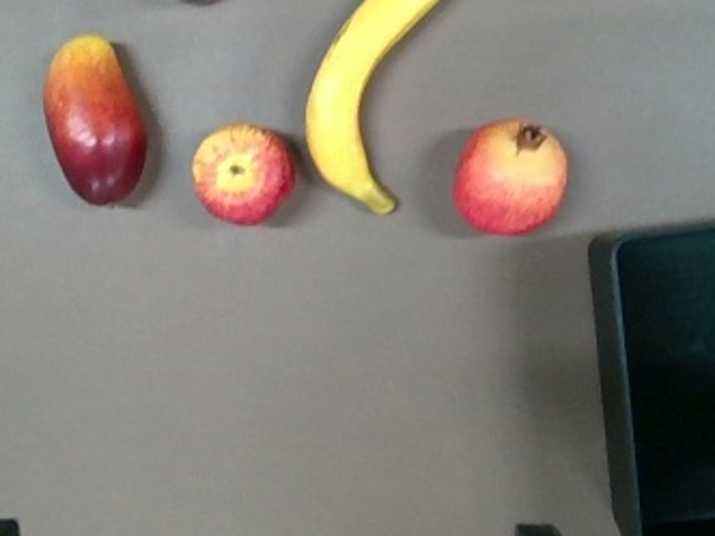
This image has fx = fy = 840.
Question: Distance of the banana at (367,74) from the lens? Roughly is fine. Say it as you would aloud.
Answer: Fifty-eight centimetres.

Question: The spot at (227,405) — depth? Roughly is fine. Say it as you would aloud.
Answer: Sixty-five centimetres.

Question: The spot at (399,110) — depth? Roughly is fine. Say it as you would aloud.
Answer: Sixty-two centimetres.

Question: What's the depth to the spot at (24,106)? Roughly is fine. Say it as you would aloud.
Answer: Sixty-three centimetres.

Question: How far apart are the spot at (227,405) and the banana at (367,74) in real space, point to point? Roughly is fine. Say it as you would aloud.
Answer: Twenty-seven centimetres.

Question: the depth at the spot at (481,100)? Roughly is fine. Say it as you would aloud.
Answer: Sixty-one centimetres.

